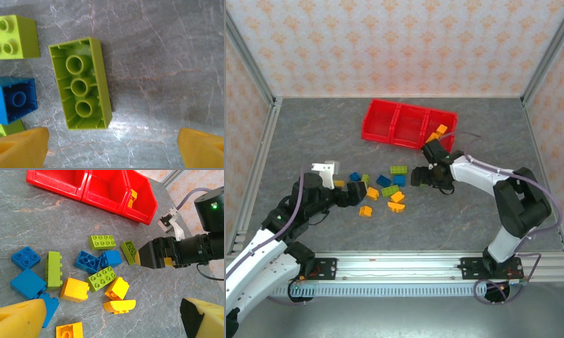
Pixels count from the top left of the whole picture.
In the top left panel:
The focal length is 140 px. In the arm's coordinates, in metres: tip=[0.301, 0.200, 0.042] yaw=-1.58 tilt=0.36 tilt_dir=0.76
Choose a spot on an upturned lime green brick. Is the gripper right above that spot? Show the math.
Upturned lime green brick: pixel (81, 84)
Going straight down, the gripper lands at: (121, 118)
Error right in the picture ≈ -0.028 m
Error up in the picture ≈ 0.032 m
Picture right, in the arm's axes = (cos(yaw), sin(yaw)) = (cos(-1.58), sin(-1.58)) = (-0.009, -1.000)
Picture up, in the arm's axes = (-sin(yaw), cos(yaw)) = (1.000, -0.009)
Move = error right × picture right + error up × picture up = -0.028 × (-0.009, -1.000) + 0.032 × (1.000, -0.009) = (0.032, 0.028) m
Goal = tip + move = (0.301, 0.200) + (0.032, 0.028) = (0.333, 0.228) m
Length of the move = √(0.032² + 0.028²) = 0.043 m
Lined up (within 0.02 m)? 0.043 ≥ 0.02, so no
